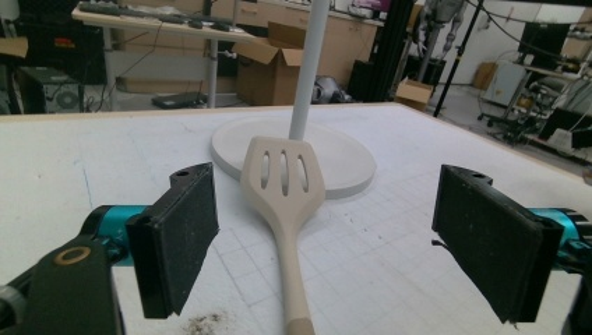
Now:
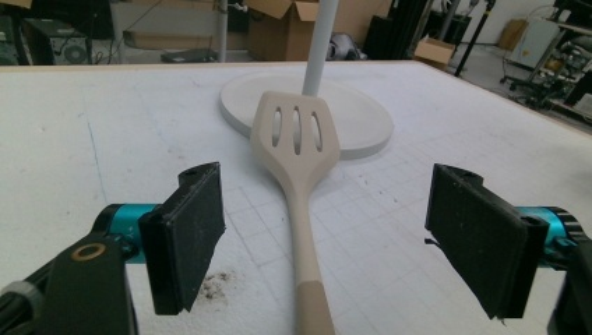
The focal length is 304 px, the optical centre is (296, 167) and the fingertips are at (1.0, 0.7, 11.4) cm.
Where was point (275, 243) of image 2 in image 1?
[265, 282]
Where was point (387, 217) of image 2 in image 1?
[372, 253]
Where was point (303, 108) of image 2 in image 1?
[290, 151]
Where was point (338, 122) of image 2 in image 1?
[323, 163]
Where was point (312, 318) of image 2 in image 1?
out of view
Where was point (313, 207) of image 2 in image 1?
[301, 246]
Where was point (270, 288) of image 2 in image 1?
[260, 327]
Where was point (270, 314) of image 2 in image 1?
out of view
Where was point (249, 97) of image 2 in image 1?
[238, 141]
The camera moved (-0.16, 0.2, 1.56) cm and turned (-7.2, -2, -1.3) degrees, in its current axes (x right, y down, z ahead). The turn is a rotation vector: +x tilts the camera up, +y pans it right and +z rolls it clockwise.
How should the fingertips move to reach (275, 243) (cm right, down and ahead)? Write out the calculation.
Same point in image 1: (265, 282)
Lens distortion: small
With the camera's turn undone = (265, 282) rotated by (7.2, 2, 1.3) degrees = (275, 239)
Disparity in y = 239 - 243 = -4 px, too small to triangulate
Depth by eye ≈ 20.1 cm
Right of the camera = (x - centre x) * depth / focal length = (275 - 296) * 20.1 / 304 = -1.4 cm
Down from the camera = (y - centre y) * depth / focal length = (243 - 167) * 20.1 / 304 = 5.0 cm
From the fingertips = (right, down, depth) - fingertips = (-1.4, 5.0, 20.1) - (1.0, 0.7, 11.4) = (-2.4, 4.3, 8.7) cm
Between the fingers? no
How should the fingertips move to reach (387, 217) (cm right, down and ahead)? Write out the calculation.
Same point in image 1: (372, 253)
Lens distortion: small
With the camera's turn undone = (372, 253) rotated by (7.2, 2, 1.3) degrees = (380, 215)
Disparity in x = 380 - 387 = -7 px, too small to triangulate
Depth by eye ≈ 24.3 cm
Right of the camera = (x - centre x) * depth / focal length = (387 - 296) * 24.3 / 304 = 7.3 cm
Down from the camera = (y - centre y) * depth / focal length = (217 - 167) * 24.3 / 304 = 4.0 cm
From the fingertips = (right, down, depth) - fingertips = (7.3, 4.0, 24.3) - (1.0, 0.7, 11.4) = (6.3, 3.3, 12.9) cm
Between the fingers? no
